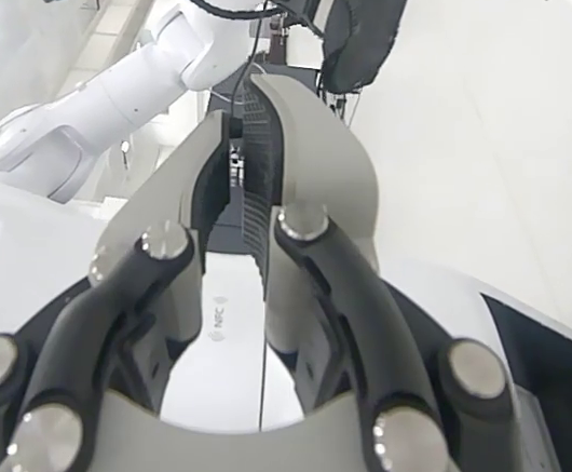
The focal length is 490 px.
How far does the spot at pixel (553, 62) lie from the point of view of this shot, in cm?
155.2 cm
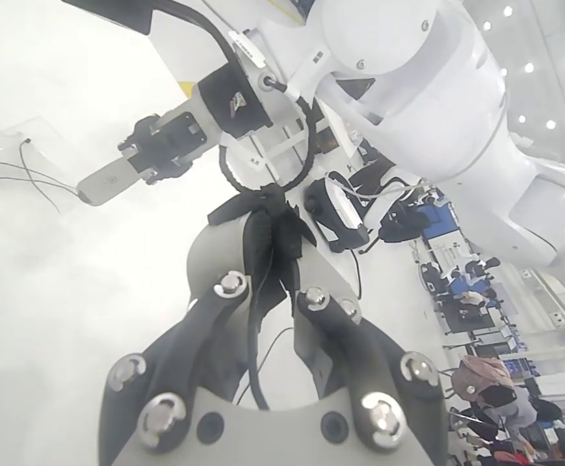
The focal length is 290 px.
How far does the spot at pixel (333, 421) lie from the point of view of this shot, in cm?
6.7 cm
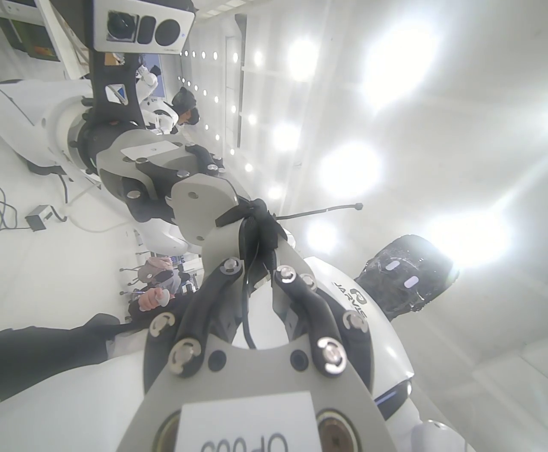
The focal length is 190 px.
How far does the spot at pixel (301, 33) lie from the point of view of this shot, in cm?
404.0 cm
